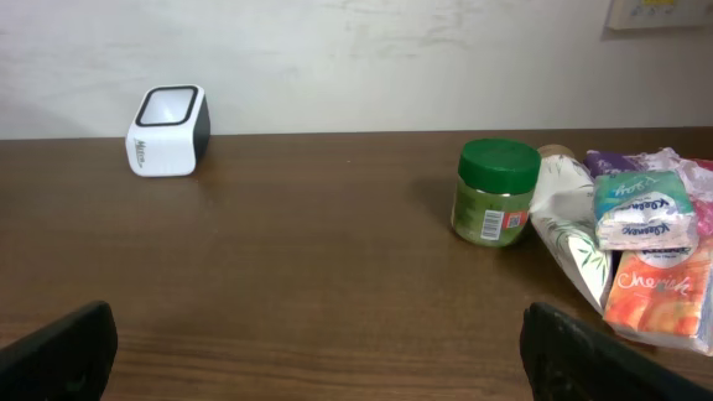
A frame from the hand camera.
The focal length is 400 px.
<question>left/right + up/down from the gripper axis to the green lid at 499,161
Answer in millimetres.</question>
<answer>154 millimetres to the right, then 56 millimetres down</answer>
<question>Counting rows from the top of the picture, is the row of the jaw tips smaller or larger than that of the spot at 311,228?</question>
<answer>Larger</answer>
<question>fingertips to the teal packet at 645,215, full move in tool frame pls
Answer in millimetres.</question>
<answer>225 millimetres to the right, then 65 millimetres down, then 165 millimetres forward</answer>
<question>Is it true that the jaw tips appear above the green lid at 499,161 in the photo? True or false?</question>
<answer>False</answer>
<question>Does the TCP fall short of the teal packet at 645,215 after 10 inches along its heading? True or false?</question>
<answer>False</answer>
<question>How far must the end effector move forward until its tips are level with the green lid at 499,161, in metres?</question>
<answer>0.239 metres</answer>
